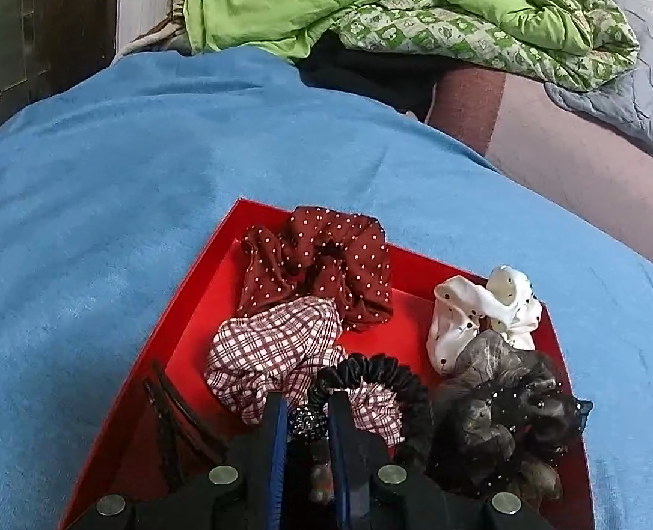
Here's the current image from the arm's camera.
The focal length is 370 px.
### Which is the closer of the two, point 306,203 or point 261,75?
Point 306,203

### Could you estimate how far point 79,350 is from the camera? A rough figure will do.
161 mm

### More than 90 mm between the camera and point 269,209?
Yes

### Pick the nearer of point 448,201 and point 161,208.
Point 161,208

### Camera distance of point 254,293? A rough figure will do.
195 mm

### What's the straight distance from point 448,201 over to point 79,350? A rough figure will do.
368 mm

